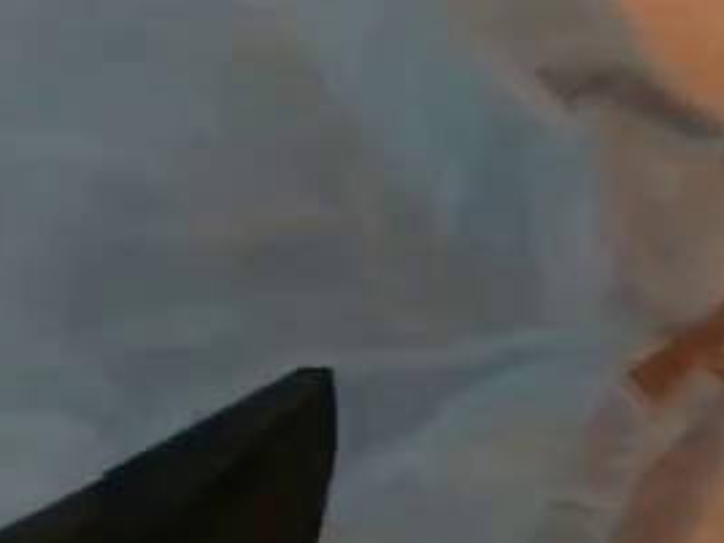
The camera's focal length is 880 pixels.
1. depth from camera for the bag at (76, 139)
About 30.8 centimetres from the camera.
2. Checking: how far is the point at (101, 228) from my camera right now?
31.0 centimetres.
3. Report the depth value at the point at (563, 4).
It's 27.5 centimetres away.
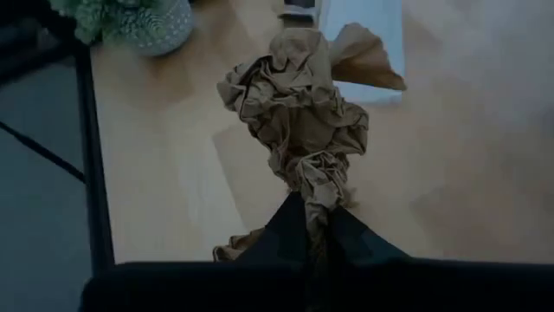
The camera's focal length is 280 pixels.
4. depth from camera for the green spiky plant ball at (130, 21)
About 27.3 centimetres from the camera.
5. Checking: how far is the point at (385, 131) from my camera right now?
25.4 centimetres.
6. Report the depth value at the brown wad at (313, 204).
It's 9.0 centimetres away.
